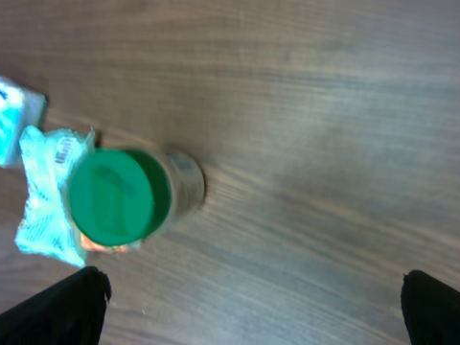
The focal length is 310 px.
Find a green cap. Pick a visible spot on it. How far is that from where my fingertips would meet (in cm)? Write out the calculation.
Where the fingertips would meet: pixel (259, 285), depth ~ 9.5 cm
Green cap: pixel (120, 193), depth ~ 19.7 cm
Forward = object depth - fingertip depth = 19.7 - 9.5 = 10.2 cm
Right of the fingertips ~ -8.9 cm
Down from the fingertips ~ -2.1 cm
Distance = sqrt(forward**2 + right**2 + down**2) = sqrt(10.2**2 + (-8.9)**2 + (-2.1)**2) = 13.7 cm
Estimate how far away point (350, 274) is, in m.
0.25
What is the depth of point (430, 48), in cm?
22.5
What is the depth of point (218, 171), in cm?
27.1
